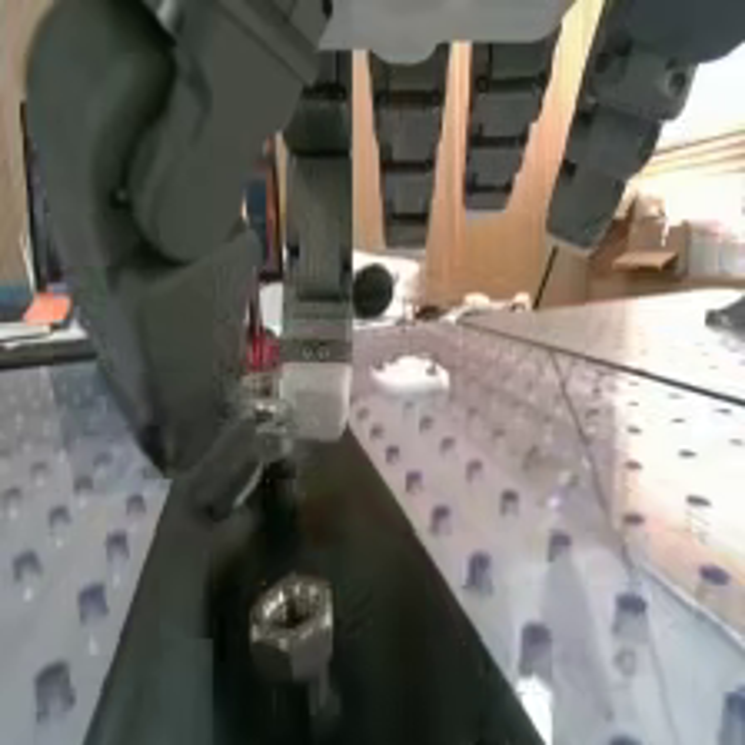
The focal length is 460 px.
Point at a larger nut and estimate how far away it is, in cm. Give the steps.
Location: (291, 633)
Edge pixels: (251, 628), (330, 628)
Size in pixels = 330 - 251 = 79 px
Real size ~ 1.3 cm
Distance from the camera = focal length * real size / size in pixels = 460 * 1.3 / 79 = 7.6 cm
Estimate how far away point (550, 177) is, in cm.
310.1
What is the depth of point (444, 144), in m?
2.798
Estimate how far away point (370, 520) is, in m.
0.126
